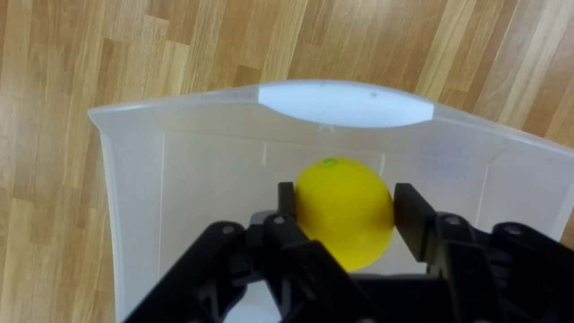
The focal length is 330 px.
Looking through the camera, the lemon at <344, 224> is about 15.0 centimeters away.
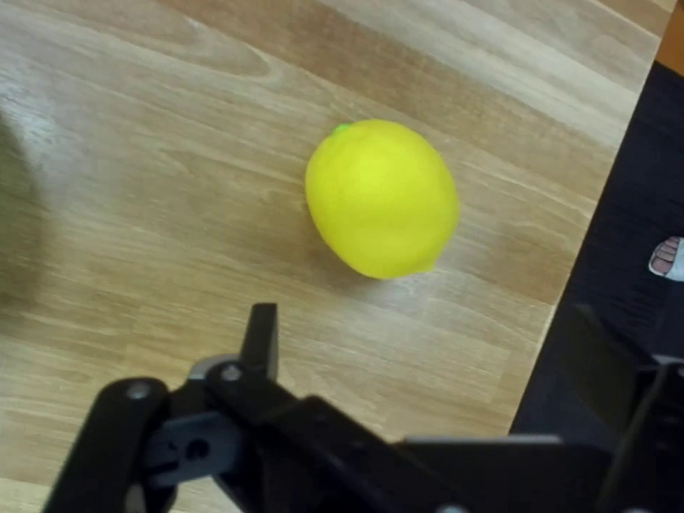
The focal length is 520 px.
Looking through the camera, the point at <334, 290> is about 22.2 centimeters away.
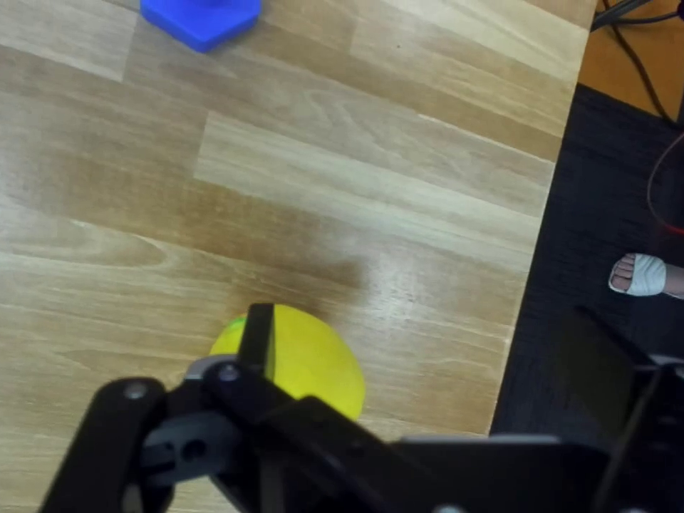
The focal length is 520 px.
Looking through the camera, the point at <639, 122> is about 125.3 centimeters away.
